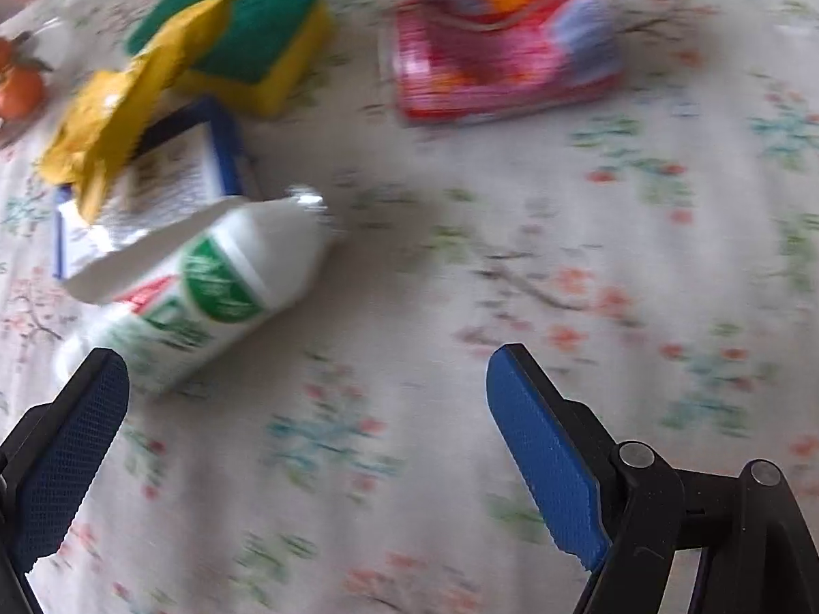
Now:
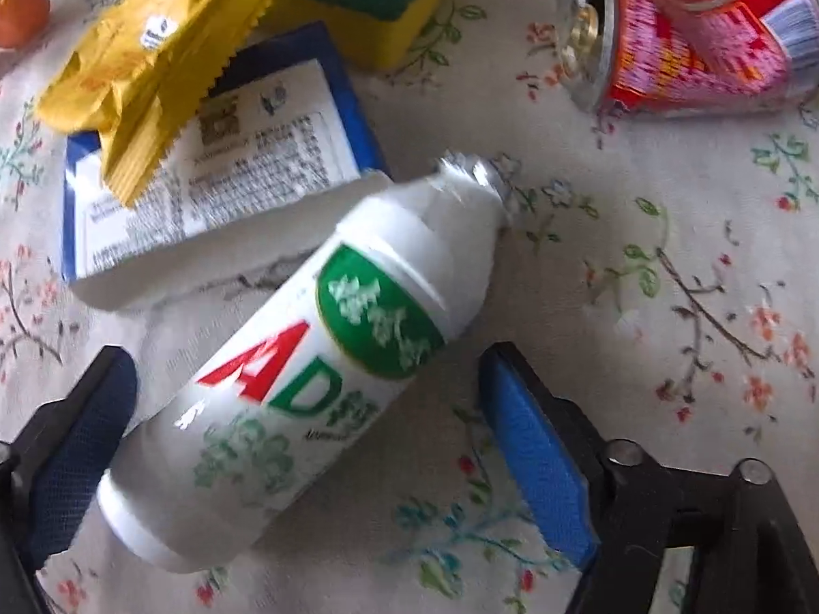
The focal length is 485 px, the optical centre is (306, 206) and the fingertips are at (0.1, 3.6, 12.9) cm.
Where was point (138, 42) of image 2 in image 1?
[100, 115]
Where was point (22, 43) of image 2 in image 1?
[27, 114]
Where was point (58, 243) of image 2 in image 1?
[55, 261]
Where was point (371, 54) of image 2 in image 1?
[256, 107]
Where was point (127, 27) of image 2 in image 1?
[94, 103]
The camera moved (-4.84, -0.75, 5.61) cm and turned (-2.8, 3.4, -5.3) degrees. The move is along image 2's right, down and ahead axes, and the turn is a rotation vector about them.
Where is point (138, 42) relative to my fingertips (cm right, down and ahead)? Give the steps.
In image 1: (100, 115)
Lens distortion: too large to triangulate
Depth ≈ 14.4 cm
Right of the camera ≈ -5.4 cm
Down from the camera ≈ -5.3 cm
Offset = (right, down, depth) - fingertips = (-5.4, -5.3, 14.4) - (0.1, 3.6, 12.9) = (-5.5, -8.9, 1.5) cm
Between the fingers? no
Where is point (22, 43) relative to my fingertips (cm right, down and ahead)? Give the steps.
In image 1: (27, 114)
Lens distortion: too large to triangulate
Depth ≈ 20.6 cm
Right of the camera ≈ -14.4 cm
Down from the camera ≈ -8.3 cm
Offset = (right, down, depth) - fingertips = (-14.4, -8.3, 20.6) - (0.1, 3.6, 12.9) = (-14.5, -11.9, 7.7) cm
Between the fingers? no
